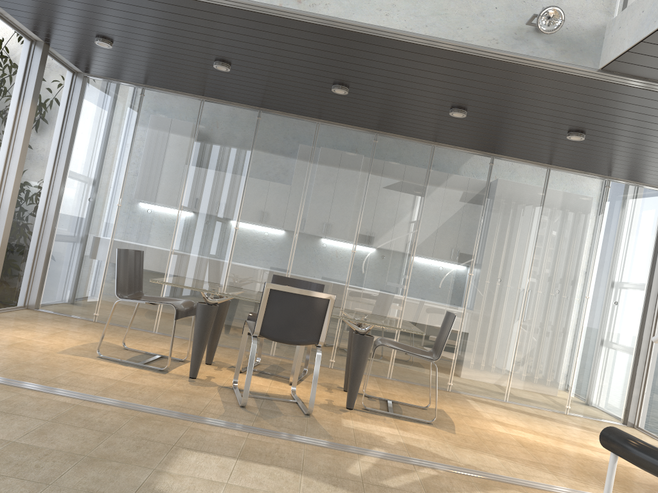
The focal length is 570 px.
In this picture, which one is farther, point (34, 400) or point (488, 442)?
point (488, 442)

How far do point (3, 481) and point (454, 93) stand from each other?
3.96m

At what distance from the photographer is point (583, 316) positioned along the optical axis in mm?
6347

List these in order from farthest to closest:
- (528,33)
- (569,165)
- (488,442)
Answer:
(569,165) → (488,442) → (528,33)

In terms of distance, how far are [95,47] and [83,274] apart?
2.46 metres

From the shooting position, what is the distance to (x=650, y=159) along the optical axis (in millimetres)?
5395

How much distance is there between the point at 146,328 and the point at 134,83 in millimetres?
2744

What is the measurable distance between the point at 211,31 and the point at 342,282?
3.05 meters

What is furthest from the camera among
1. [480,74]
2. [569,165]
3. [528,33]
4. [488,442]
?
[569,165]

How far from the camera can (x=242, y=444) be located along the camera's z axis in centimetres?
334

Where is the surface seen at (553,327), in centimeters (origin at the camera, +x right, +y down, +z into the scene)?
(251, 91, 637)

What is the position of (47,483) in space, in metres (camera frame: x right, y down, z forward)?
(-1.19, 1.00, 2.41)

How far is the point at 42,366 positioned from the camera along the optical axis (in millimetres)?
4144

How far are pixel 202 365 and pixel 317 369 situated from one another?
144cm

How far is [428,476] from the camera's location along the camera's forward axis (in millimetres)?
3419

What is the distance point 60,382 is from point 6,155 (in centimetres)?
268

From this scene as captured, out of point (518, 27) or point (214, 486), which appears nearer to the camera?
point (214, 486)

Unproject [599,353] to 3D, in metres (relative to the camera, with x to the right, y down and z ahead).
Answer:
(3.01, 1.19, 6.36)

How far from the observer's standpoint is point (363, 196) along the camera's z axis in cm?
636

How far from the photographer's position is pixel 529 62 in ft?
12.2

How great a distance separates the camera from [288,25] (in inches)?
154

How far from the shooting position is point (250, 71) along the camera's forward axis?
16.8 ft
